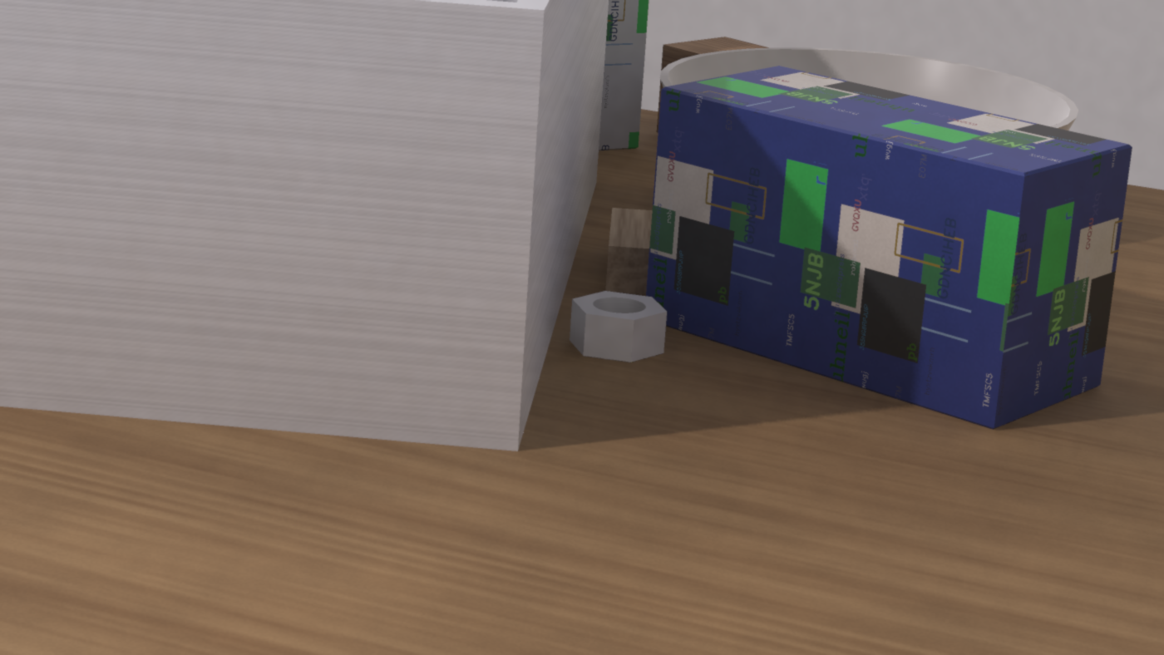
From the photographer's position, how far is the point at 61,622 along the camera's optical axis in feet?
1.794

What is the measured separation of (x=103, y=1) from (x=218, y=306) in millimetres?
86

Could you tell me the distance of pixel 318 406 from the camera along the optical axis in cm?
66.8

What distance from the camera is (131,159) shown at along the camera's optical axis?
25.66 inches

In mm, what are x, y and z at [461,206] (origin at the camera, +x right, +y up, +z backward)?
(-31, 32, -649)

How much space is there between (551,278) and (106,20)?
0.167 metres

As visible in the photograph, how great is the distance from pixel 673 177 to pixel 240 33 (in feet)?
0.578

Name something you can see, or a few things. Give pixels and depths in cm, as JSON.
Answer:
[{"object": "nut", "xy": [618, 326], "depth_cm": 74.4}]

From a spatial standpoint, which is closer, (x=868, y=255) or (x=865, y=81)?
(x=868, y=255)

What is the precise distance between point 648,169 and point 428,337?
33.3 cm

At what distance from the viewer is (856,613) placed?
1.902 feet

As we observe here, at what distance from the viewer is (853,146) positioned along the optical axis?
72.2cm

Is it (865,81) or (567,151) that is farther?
(865,81)

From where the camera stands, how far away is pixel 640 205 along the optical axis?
3.033 feet

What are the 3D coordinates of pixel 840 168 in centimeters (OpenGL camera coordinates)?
(7.6, 4.7, -72.6)

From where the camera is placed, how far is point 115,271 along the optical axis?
0.661 m

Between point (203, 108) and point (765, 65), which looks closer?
point (203, 108)

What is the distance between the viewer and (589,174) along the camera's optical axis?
0.899 metres
